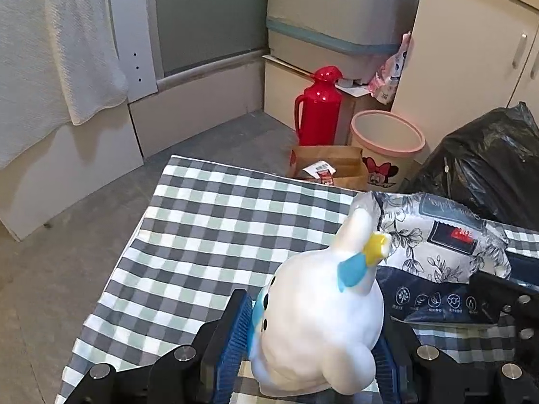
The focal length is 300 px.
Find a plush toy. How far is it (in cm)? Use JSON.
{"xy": [317, 316], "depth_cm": 7.4}
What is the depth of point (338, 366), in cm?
7.0
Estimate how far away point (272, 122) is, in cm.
123.7
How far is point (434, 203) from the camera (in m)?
0.169
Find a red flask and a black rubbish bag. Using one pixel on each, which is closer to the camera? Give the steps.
Red flask: pixel (319, 102), depth ~ 82.7 cm
Black rubbish bag: pixel (496, 165), depth ~ 61.7 cm
Comparison: 61.7 < 82.7
Closer: black rubbish bag
